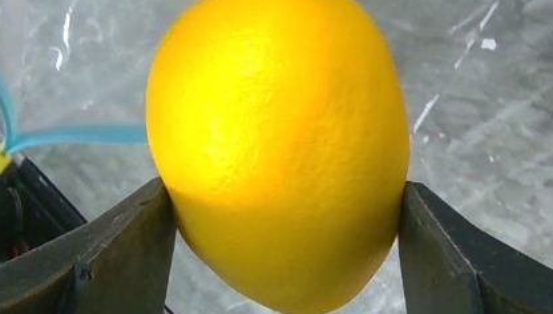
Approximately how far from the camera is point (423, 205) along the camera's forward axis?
0.12m

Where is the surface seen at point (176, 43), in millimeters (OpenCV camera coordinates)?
(-22, -25, 128)

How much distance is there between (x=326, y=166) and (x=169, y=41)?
0.150ft

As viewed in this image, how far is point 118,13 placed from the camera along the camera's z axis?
0.43 m

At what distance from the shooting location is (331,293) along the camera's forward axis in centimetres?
13.6

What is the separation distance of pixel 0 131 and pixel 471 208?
1.284ft

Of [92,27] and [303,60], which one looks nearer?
[303,60]

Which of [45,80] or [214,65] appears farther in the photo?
[45,80]

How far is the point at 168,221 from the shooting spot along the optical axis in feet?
0.44

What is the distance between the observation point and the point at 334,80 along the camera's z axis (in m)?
0.12

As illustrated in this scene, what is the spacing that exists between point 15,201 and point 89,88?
107 millimetres

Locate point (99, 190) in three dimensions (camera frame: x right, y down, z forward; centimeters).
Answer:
(-13.1, 2.4, 43.8)

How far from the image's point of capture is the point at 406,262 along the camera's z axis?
0.427 feet

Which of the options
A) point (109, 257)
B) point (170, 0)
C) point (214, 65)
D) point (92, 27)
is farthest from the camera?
point (92, 27)

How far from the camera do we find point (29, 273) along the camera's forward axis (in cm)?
8.9

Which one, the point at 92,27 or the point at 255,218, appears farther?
the point at 92,27

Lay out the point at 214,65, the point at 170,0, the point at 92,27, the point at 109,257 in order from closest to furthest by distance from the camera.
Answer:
the point at 109,257 < the point at 214,65 < the point at 170,0 < the point at 92,27

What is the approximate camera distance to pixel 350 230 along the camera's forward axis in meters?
0.13

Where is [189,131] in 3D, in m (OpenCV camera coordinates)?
(-0.018, -0.006, 0.123)

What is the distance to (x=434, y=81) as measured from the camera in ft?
1.02

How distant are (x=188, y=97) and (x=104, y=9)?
13.75 inches

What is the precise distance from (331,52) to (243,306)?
0.28 m

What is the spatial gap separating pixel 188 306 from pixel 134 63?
175mm
